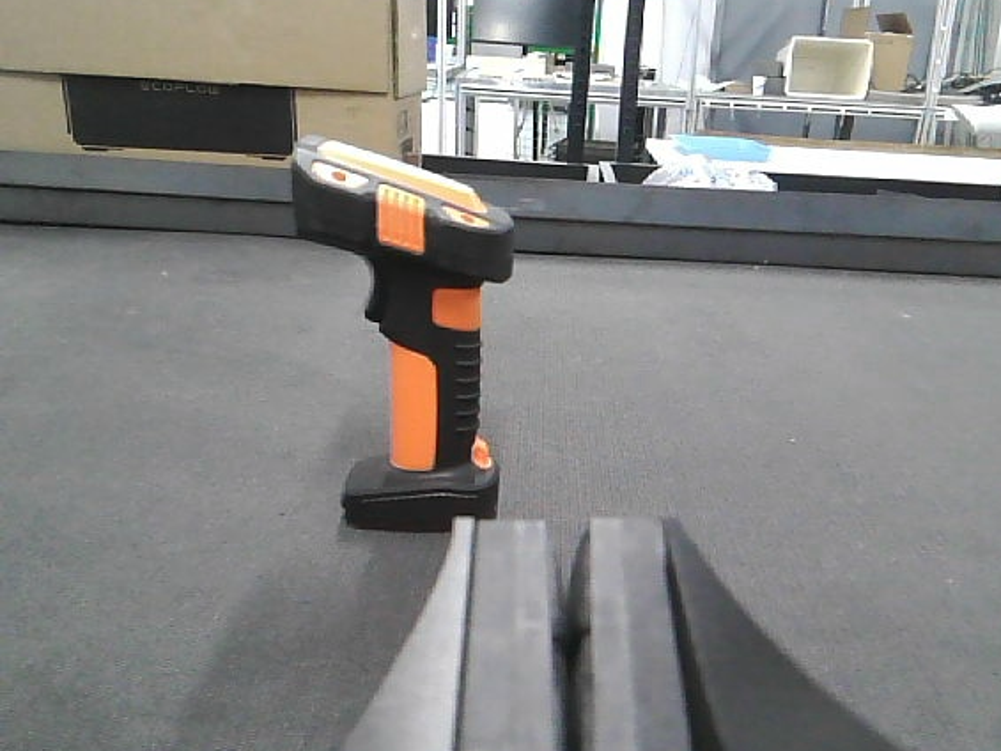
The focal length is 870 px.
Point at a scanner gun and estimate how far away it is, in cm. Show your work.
Location: (411, 346)
Opposite edges: (402, 162), (402, 526)
Apparent size = 526 - 162 = 364 px
Actual size ≈ 17.7 cm
Distance from the camera = focal length · actual size / apparent size = 870 · 17.7 / 364 = 42.3 cm
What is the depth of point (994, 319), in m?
0.835
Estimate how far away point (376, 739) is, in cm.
7.8
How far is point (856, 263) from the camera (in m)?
1.003
